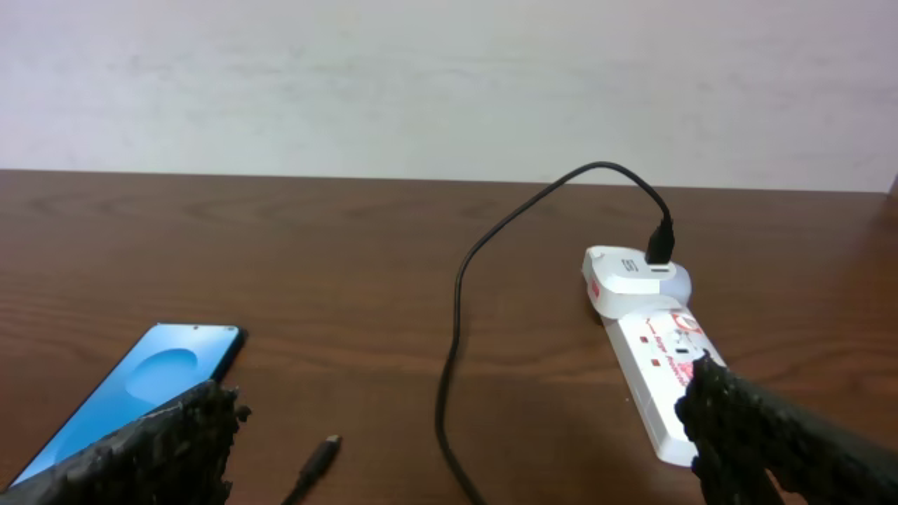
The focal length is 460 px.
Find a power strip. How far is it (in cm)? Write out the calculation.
Pixel: (640, 292)
Edge pixels: (621, 364), (702, 329)
Span in the image = √((702 − 621)² + (364 − 329)²) = 88 px
Physical span ≈ 6.2 cm
Distance from the camera = focal length × physical span ÷ span in the image = 460 × 6.2 ÷ 88 = 32.4 cm
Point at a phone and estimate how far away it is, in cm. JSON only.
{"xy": [183, 355], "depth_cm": 31.9}
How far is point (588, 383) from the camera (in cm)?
31.0
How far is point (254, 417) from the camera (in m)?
0.29
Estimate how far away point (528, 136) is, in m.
0.58
